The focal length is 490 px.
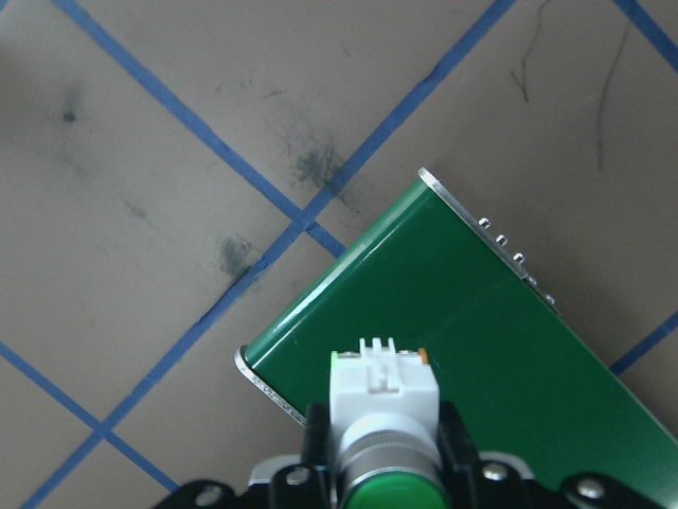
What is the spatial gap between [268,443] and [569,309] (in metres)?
0.25

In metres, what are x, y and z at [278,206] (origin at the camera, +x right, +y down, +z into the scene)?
(-0.047, -0.032, 0.342)

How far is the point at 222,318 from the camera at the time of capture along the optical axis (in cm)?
36.4

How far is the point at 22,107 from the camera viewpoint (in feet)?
1.09

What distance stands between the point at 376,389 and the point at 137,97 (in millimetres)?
279

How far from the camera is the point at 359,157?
13.08 inches

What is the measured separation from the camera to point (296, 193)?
34.0 cm

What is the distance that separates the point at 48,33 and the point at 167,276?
179mm

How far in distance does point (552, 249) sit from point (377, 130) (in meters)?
0.15

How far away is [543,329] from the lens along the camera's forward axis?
0.28 meters

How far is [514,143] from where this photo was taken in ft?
1.07

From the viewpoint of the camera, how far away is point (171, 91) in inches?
12.88

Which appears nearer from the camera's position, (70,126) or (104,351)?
(70,126)

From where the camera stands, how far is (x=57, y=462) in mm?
400

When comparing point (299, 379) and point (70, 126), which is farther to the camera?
point (70, 126)

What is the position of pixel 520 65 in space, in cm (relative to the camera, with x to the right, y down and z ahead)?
(11.3, -12.0, 31.4)

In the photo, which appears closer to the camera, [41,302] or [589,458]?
[589,458]

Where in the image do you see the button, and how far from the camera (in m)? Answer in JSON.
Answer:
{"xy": [382, 390], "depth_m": 0.140}
